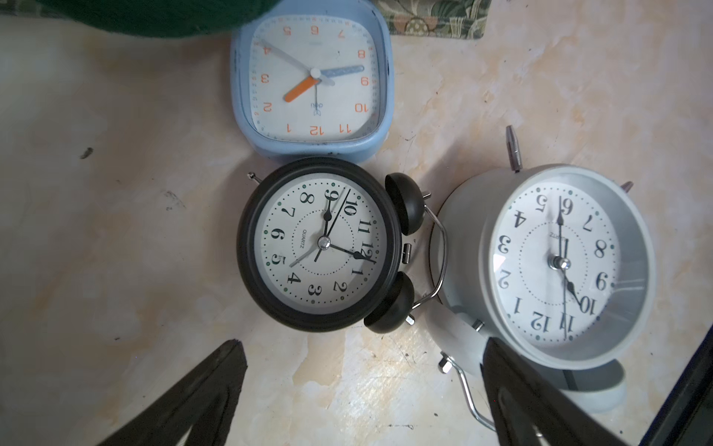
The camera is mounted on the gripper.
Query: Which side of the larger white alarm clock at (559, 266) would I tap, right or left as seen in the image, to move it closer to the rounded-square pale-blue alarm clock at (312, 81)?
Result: Right
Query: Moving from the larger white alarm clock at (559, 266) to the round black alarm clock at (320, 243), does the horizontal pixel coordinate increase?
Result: No
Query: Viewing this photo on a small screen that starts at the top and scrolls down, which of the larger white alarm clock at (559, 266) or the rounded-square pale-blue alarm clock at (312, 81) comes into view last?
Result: The larger white alarm clock
